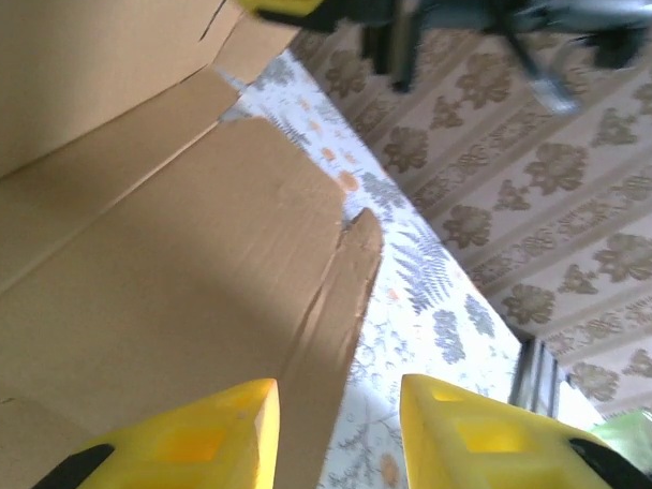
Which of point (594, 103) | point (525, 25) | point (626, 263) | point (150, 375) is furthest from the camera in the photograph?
point (626, 263)

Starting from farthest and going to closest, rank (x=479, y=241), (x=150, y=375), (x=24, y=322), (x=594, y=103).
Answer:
(x=479, y=241)
(x=594, y=103)
(x=150, y=375)
(x=24, y=322)

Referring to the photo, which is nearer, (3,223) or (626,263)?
(3,223)

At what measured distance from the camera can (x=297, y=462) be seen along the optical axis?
0.27 meters

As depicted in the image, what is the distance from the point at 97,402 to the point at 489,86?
515 millimetres

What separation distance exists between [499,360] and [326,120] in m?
0.36

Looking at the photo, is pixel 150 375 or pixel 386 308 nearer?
pixel 150 375

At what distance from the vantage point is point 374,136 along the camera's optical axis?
2.006 ft

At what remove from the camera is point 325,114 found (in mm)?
540

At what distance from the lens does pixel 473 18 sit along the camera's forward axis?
177 millimetres

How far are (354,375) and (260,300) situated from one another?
9.8 cm

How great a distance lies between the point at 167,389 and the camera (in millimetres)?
240

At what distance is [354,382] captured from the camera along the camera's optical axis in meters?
0.33

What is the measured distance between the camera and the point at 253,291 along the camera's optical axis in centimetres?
31.6

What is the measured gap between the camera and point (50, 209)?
9.89 inches

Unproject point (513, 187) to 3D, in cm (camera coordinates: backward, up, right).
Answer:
(-53.6, 7.4, 24.3)

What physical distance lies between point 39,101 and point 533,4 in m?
0.24

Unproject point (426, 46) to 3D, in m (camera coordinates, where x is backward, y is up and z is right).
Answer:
(-0.530, 0.254, 0.129)

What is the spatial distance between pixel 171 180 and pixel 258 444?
28.2 cm

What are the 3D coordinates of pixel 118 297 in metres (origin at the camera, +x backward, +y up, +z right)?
(-0.249, -0.032, -0.123)

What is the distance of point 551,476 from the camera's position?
0.06 metres

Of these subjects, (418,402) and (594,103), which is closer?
(418,402)

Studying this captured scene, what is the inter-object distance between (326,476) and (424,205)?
16.60 inches
